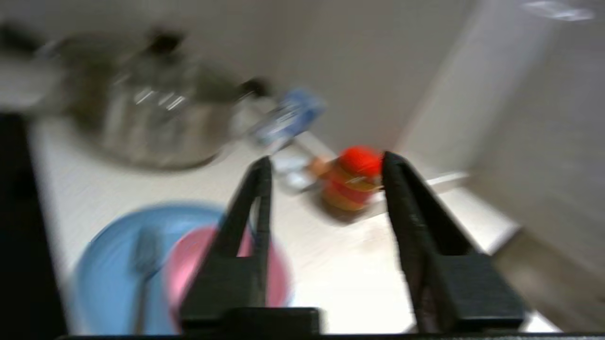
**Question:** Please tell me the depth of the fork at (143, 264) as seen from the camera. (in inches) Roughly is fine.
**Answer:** 11 in

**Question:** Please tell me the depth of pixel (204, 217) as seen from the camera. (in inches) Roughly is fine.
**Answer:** 14 in

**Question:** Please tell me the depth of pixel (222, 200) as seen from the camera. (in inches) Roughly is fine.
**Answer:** 16 in

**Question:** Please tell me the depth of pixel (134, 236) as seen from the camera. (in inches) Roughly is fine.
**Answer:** 12 in

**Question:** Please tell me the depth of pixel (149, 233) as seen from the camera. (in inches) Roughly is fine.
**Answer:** 12 in

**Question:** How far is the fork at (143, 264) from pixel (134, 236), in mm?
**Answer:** 35 mm

